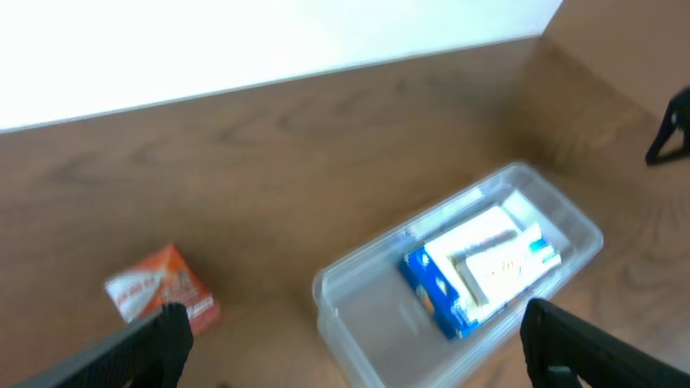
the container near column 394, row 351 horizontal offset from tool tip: right by 5 centimeters
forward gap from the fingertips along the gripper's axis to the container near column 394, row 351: 19 centimeters
